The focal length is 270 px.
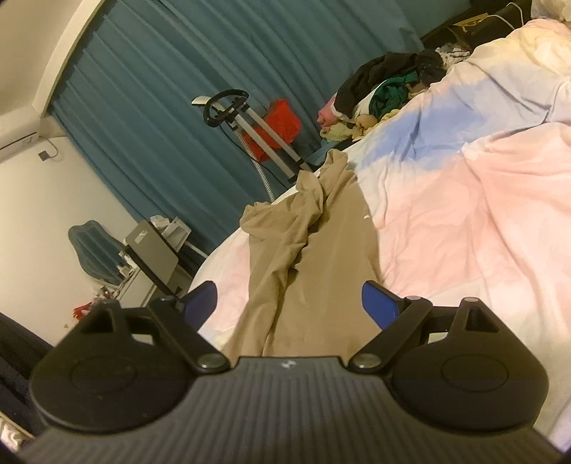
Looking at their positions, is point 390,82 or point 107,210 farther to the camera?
point 107,210

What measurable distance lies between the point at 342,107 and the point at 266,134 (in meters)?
0.404

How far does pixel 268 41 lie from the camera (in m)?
1.342

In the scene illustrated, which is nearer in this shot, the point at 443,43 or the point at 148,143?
the point at 443,43

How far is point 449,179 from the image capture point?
1.066 ft

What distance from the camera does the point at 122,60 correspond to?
1356 millimetres

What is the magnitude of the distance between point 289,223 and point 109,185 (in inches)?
82.35

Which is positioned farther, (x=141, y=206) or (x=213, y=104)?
(x=141, y=206)

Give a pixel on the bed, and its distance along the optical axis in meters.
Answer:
(464, 221), 0.262 meters

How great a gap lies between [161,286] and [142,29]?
1.727 metres

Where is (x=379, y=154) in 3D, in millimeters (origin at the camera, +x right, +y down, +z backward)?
(177, -141, -494)

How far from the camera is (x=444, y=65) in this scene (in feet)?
3.077

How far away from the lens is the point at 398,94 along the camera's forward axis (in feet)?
3.417

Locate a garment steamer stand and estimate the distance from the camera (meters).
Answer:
(252, 137), 1.147 meters

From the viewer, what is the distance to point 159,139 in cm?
167.9

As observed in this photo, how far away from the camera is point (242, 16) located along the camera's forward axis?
124.8 centimetres

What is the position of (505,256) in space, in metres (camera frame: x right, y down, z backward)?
(0.201, 0.029, -0.187)

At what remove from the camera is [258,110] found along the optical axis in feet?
4.809

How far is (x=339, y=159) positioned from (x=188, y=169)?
1542 mm

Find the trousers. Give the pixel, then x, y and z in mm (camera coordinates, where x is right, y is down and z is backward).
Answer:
[303, 257], at (21, 52, -428)

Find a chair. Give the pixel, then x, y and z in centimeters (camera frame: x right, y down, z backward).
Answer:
(153,250), at (-81.1, 15.0, -141.9)
